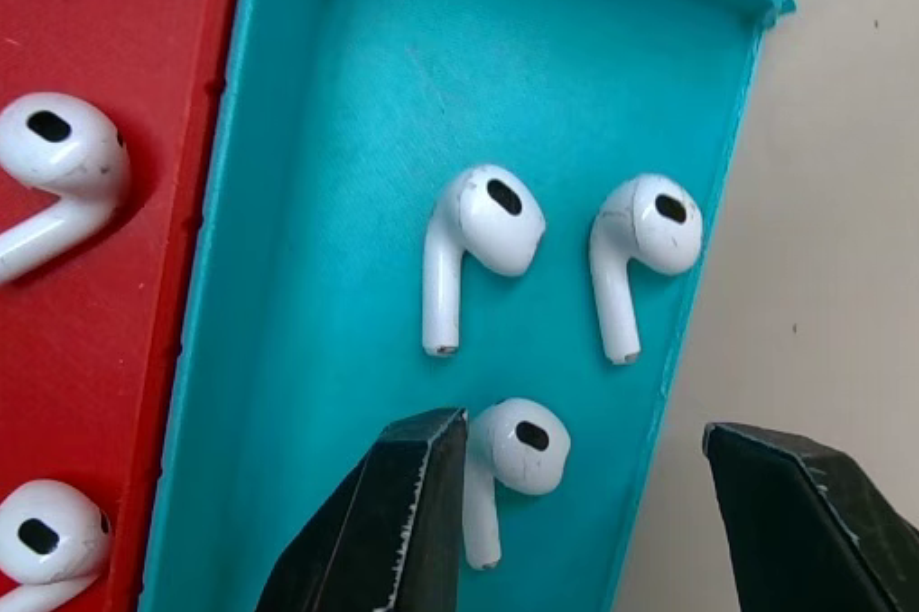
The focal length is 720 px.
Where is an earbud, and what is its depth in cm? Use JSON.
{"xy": [53, 141], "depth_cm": 10.0}
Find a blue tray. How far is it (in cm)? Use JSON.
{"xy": [381, 78], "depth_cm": 11.3}
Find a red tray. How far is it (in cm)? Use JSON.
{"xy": [76, 342], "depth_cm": 11.5}
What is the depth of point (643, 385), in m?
0.13
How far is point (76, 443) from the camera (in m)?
0.12
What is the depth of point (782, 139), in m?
0.12
